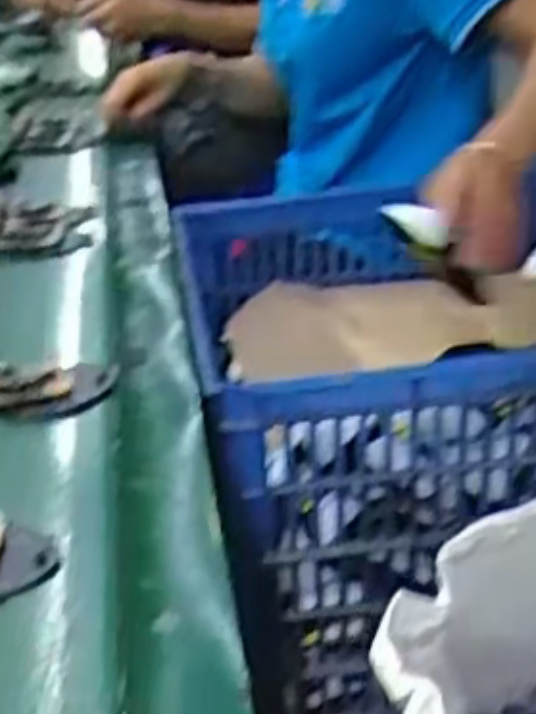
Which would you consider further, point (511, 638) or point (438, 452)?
point (438, 452)

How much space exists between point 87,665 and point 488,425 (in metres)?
0.475

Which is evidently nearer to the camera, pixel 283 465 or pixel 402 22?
pixel 283 465

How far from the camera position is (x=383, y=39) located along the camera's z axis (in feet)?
4.265

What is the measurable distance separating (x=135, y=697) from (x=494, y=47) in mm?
947

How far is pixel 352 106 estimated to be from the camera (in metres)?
1.253

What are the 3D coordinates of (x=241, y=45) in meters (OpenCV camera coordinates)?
(-0.046, -0.494, 1.913)

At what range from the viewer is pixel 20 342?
89.7cm

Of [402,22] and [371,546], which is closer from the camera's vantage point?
[371,546]

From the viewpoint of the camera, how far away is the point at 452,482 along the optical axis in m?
0.882

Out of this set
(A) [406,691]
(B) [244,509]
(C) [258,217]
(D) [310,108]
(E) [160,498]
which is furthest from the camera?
(D) [310,108]

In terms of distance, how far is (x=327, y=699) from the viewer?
0.945m

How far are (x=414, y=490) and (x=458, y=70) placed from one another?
53.9cm

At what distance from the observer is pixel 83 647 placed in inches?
18.25

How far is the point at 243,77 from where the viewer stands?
156.5 centimetres

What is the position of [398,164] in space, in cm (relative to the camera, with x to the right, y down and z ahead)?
(14.7, -21.4, 134.0)

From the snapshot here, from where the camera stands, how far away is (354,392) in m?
0.809

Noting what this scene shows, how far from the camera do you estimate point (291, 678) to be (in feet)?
3.083

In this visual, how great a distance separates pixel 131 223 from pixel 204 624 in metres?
0.676

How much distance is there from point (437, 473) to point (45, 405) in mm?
323

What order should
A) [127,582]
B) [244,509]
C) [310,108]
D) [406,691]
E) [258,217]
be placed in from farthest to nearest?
[310,108] > [258,217] > [244,509] > [127,582] > [406,691]

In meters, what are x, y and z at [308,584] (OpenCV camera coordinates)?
(0.033, 0.181, 0.888)

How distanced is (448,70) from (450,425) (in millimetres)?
502
